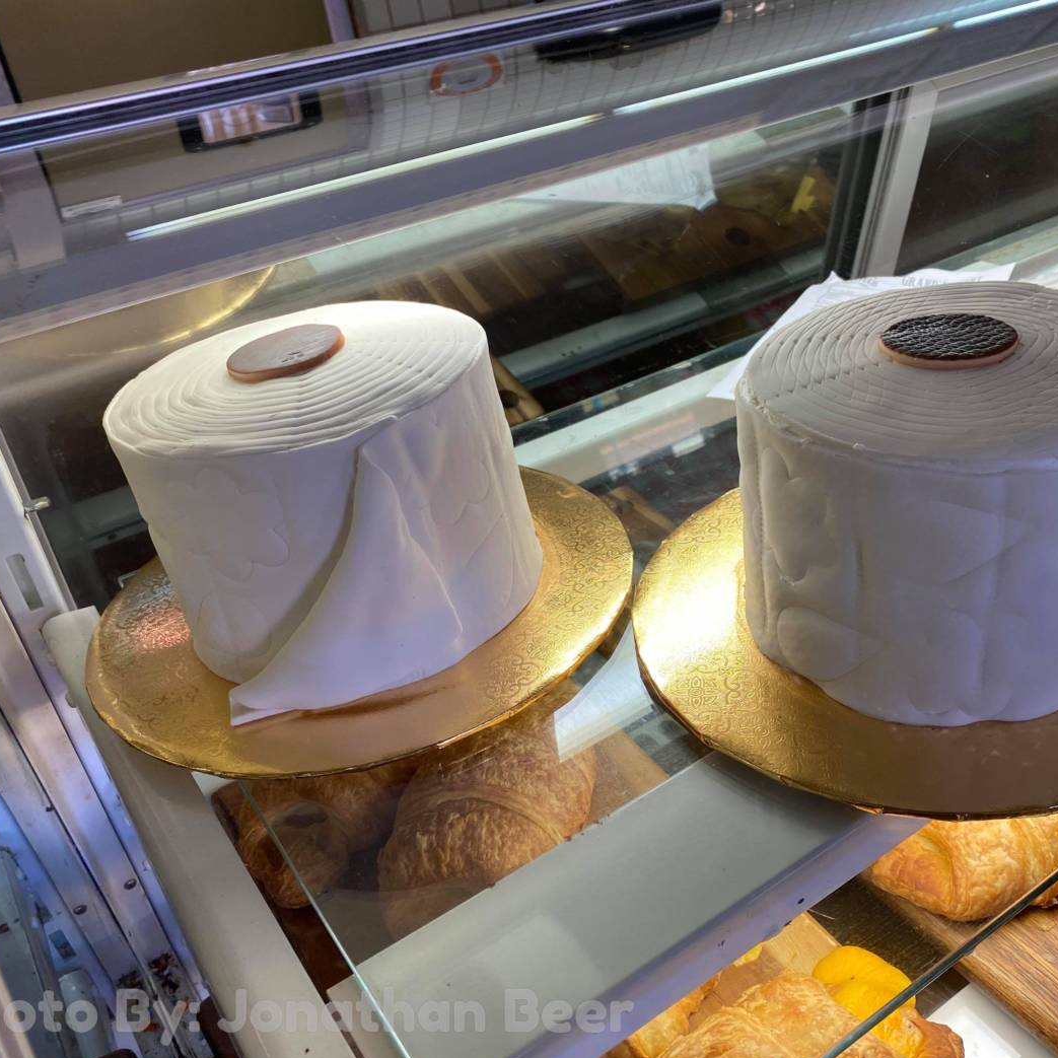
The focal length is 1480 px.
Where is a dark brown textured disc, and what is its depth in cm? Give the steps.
Pixel: (948, 341)
Edge pixels: (878, 342), (1018, 339)
Size in pixels = √((1018 - 878)² + (342 - 339)²) = 140 px
Physical size ≈ 5.6 cm
Depth = focal length · physical size / size in pixels = 1480 · 5.6 / 140 = 59.2 cm
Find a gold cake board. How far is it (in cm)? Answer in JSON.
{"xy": [909, 754], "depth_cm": 58.3}
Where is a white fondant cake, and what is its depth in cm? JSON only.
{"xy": [974, 510], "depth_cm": 54.5}
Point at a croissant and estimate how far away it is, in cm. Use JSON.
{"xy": [992, 860], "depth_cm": 62.4}
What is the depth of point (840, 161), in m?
0.946
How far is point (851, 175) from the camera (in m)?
0.956
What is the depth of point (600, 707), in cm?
63.8
